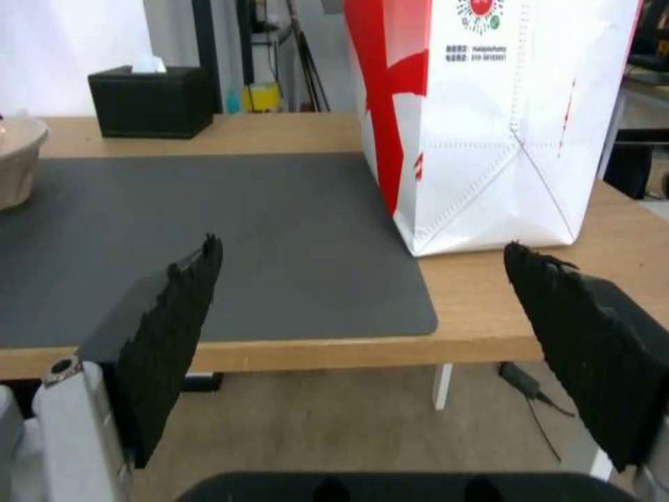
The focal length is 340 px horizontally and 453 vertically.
[request] How far into the scene is point column 123, row 364, counting from the camera?
[reply] 2.8 in
[request] How far into the scene is point column 49, row 58, counting from the camera?
[reply] 32.0 in
[request] How far into the scene is point column 228, row 445, counting from the camera?
[reply] 44.5 in
[request] How far into the scene is point column 46, row 422, counting from the camera?
[reply] 2.4 in
